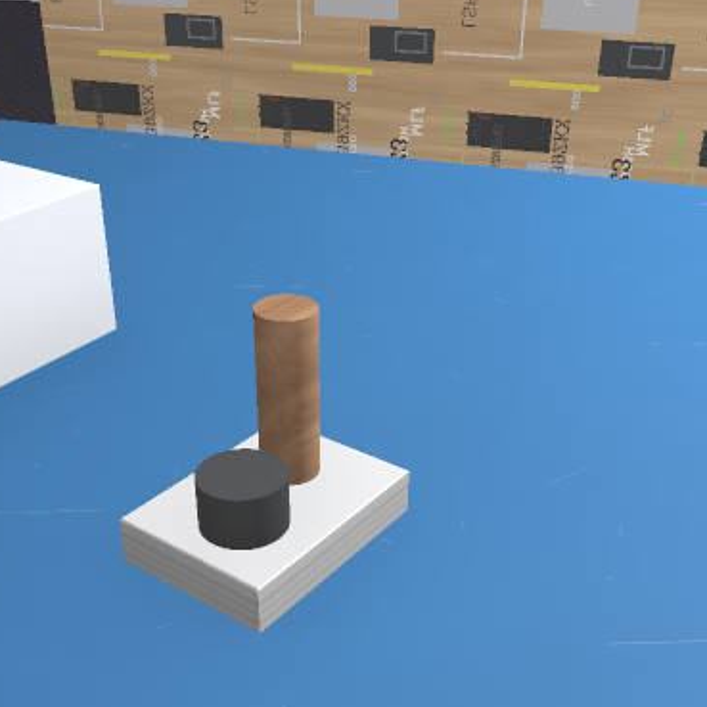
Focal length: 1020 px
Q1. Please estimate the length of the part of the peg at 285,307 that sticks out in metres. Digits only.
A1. 0.057

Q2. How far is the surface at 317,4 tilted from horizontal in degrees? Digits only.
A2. 90

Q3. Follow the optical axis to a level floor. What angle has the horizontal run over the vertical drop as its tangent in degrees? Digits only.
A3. 63

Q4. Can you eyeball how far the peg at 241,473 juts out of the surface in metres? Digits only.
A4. 0.017

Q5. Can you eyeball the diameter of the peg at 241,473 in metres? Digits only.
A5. 0.027

